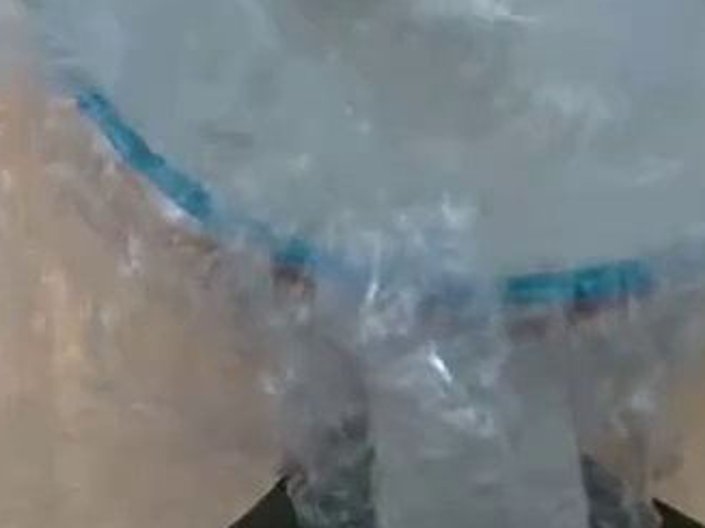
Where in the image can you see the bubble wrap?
(462,505)

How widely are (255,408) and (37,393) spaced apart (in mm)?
45

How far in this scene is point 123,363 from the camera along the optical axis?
0.15 metres

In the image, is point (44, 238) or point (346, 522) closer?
point (346, 522)

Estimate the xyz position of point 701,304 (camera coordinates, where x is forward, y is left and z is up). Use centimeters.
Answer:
(15.7, -7.9, -0.9)

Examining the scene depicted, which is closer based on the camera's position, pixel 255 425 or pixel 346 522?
pixel 346 522

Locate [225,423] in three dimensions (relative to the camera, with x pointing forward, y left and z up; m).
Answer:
(0.141, 0.026, -0.033)

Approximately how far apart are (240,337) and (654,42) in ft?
0.47

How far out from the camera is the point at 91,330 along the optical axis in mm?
151

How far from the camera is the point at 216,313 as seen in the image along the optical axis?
154 mm

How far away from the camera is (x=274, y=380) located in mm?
146

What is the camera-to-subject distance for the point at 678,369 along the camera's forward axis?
15.0 cm

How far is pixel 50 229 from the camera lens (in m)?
0.17

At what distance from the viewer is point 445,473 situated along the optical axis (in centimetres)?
7.0

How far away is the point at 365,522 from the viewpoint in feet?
0.21

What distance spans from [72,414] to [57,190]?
0.06 m
